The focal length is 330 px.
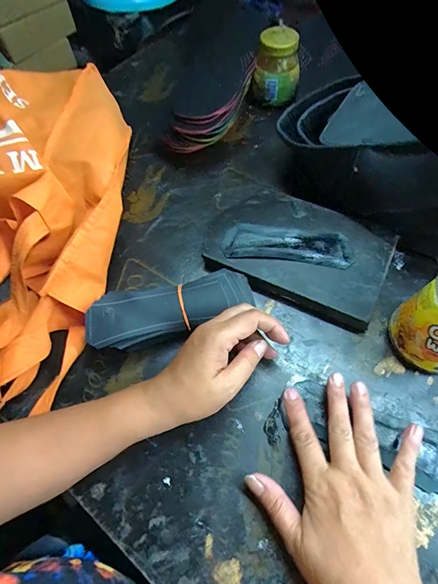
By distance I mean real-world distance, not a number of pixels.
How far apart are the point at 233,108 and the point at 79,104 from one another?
0.199 m

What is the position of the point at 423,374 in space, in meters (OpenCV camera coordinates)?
(0.206, 0.083, 0.336)

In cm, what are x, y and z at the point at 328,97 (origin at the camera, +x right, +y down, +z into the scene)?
(13.6, -24.1, 41.0)

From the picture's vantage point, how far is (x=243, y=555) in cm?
27.0

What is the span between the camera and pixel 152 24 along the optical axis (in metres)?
0.920

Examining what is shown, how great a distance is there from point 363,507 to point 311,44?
0.648 meters

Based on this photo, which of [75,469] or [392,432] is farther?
[392,432]

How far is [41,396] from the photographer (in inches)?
13.14

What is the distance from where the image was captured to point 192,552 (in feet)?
0.893

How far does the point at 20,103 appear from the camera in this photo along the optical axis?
0.419 m

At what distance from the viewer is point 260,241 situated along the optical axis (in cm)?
39.3

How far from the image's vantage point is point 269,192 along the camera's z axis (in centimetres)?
43.5

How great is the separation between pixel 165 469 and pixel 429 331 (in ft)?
0.875

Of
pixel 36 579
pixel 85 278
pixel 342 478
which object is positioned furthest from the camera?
pixel 85 278

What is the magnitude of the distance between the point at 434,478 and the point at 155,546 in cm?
24.5

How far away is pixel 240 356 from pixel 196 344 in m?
0.044

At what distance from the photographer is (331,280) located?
1.203ft

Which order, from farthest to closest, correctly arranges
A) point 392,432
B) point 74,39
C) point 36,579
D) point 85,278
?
point 74,39 → point 85,278 → point 392,432 → point 36,579

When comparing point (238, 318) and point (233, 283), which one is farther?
point (233, 283)

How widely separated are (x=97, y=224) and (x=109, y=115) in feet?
0.553

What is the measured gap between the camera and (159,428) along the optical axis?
0.939ft

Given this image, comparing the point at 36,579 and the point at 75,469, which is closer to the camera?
the point at 36,579

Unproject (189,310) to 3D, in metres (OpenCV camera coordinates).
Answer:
(-0.030, 0.019, 0.344)
